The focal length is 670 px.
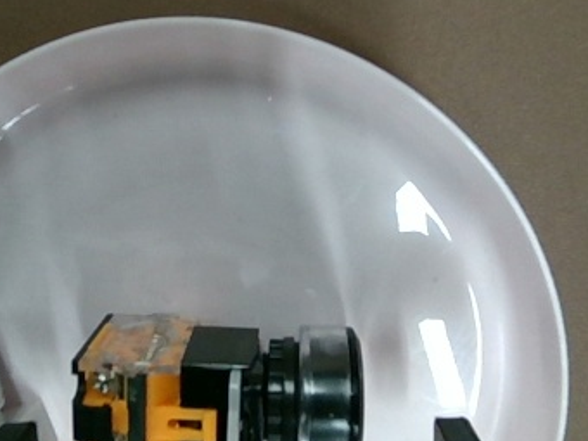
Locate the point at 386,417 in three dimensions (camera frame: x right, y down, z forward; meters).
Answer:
(0.025, 0.053, 0.185)

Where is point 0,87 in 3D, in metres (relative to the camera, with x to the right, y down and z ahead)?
(-0.070, -0.032, 0.157)

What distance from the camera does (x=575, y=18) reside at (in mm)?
166

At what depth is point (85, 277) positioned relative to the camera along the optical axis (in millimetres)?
180

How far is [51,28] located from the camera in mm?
170

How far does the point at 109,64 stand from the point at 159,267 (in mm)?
55

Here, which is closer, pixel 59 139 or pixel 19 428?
pixel 19 428

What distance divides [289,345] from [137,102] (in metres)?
0.071

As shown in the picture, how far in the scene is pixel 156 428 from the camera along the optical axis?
0.151 m

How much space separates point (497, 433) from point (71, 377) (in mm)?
116

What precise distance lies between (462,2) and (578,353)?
0.098 metres

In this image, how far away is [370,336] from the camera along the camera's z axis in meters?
0.181

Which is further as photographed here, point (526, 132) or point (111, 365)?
point (526, 132)

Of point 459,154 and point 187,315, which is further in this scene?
point 187,315

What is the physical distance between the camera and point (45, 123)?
6.64 inches

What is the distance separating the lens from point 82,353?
15.4cm

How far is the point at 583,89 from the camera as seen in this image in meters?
0.170

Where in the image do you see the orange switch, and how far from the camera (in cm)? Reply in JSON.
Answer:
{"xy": [217, 402], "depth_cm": 15.1}
